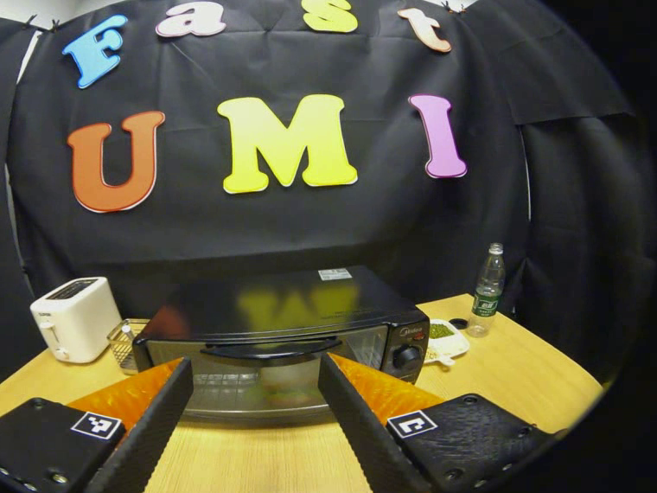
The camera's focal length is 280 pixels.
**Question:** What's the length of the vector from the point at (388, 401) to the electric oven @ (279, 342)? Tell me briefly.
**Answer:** I'd say 143 mm.

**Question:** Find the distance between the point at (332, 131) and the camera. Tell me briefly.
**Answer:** I'd estimate 617 mm.

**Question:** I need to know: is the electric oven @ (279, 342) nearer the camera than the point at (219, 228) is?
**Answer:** yes

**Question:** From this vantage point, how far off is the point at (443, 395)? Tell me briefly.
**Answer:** Roughly 331 mm from the viewpoint.

